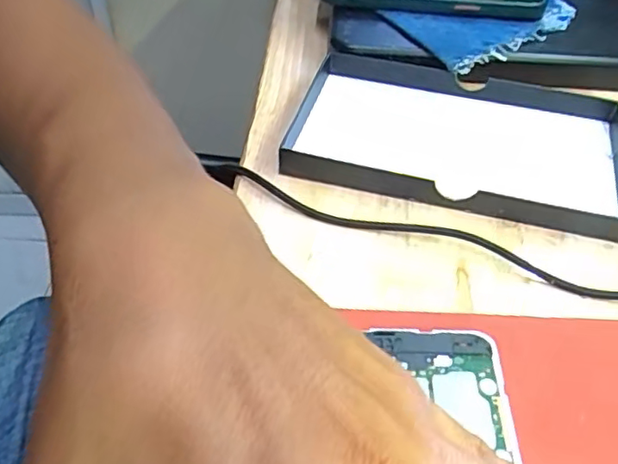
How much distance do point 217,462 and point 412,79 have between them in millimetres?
287

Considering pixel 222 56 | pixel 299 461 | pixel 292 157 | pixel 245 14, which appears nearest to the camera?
pixel 299 461

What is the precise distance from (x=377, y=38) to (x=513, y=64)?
86 millimetres

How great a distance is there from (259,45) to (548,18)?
0.728 meters

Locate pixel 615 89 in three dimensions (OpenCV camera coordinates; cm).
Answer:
(19.1, -8.9, 35.9)

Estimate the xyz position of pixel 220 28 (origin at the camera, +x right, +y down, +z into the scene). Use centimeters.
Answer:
(-16.1, -37.0, 108.6)

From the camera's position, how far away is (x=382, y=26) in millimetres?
379

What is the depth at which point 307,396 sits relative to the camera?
0.121 metres

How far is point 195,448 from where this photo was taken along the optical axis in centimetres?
11.3

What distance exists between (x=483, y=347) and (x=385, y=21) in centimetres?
24.6

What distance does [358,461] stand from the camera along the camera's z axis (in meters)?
0.115

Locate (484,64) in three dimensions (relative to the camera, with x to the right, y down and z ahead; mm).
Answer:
(108, -103, 358)

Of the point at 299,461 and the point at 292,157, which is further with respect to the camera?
the point at 292,157

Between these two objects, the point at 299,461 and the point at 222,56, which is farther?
the point at 222,56

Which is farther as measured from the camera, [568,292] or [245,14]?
[245,14]

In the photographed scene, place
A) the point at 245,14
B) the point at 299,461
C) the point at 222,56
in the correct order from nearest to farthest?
1. the point at 299,461
2. the point at 245,14
3. the point at 222,56

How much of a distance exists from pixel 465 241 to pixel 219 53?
958mm

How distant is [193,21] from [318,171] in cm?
92.2

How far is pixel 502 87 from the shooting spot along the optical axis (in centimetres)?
34.1

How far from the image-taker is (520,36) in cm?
36.7

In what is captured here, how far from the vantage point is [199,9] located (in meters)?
1.090

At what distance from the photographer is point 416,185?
287 mm

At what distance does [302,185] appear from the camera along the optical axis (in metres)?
0.304
